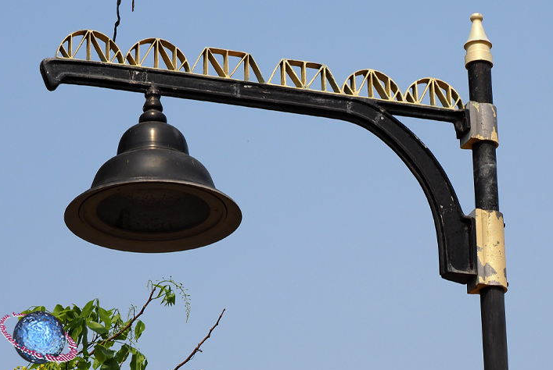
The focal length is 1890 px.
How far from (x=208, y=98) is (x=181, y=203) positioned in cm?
82

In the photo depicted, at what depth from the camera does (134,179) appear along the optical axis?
32.1 ft

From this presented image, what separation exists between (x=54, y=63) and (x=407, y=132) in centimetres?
221

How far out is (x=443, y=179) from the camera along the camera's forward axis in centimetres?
1117

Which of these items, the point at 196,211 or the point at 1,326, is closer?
the point at 1,326

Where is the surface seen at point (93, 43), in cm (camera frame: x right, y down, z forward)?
(-102, -79, 1053)

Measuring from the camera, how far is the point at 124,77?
10.5 meters

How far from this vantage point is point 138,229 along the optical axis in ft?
36.7

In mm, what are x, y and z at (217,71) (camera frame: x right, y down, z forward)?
(-338, -655, 10873)

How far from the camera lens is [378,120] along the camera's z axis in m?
11.2

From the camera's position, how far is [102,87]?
34.5ft

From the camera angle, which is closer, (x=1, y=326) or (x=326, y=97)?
(x=1, y=326)

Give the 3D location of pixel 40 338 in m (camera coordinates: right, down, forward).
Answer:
(-1.15, 0.75, 9.15)

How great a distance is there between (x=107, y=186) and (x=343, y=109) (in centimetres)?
183

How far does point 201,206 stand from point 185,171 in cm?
114

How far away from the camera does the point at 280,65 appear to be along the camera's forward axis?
11.1 meters

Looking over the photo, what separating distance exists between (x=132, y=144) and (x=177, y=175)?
1.79 ft

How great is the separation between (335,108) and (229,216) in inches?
36.0

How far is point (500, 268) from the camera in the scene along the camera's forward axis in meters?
10.7

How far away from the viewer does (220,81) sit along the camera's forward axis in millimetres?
10787

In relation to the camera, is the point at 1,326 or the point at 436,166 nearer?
the point at 1,326
